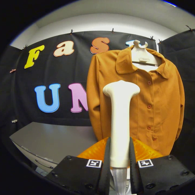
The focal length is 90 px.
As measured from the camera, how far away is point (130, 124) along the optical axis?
285mm

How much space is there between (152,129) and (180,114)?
0.656ft

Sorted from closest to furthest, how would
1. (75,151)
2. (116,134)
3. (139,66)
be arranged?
(116,134)
(75,151)
(139,66)

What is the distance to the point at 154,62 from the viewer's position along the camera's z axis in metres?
0.288

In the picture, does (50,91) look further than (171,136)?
Yes

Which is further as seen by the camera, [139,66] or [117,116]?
[139,66]

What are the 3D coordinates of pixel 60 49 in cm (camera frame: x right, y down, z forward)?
(-44.4, -58.1, 76.4)

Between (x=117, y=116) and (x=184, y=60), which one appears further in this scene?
(x=184, y=60)

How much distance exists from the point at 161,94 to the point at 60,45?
41.84 inches

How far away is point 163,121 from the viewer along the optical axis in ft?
0.901

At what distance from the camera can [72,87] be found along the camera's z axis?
0.834 meters

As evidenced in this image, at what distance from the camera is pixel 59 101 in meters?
0.829

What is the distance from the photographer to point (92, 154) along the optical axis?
0.280 feet

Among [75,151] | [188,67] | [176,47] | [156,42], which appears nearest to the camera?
[75,151]

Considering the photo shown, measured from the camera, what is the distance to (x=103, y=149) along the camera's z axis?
0.325 ft

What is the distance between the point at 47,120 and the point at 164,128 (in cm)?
100.0

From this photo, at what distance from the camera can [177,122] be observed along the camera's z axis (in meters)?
0.263

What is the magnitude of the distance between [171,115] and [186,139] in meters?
0.534

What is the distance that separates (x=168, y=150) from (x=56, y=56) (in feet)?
4.101

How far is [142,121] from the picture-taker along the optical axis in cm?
28.0

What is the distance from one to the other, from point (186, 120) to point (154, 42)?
4.015 feet

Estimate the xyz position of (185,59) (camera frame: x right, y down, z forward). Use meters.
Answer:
(0.757, -0.431, 0.432)

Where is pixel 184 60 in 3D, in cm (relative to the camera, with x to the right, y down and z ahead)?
(75.6, -42.0, 44.6)
